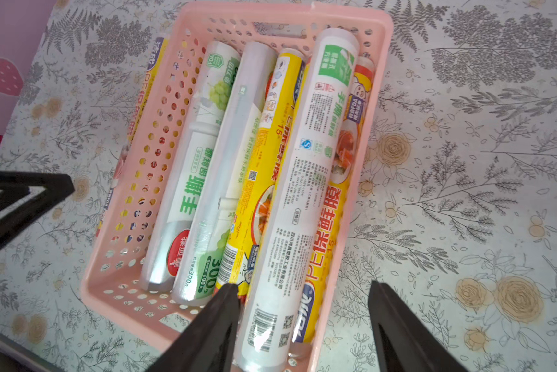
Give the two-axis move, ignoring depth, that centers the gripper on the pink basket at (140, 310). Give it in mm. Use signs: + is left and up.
(+168, -131)
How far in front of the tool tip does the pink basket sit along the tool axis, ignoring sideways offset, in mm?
79
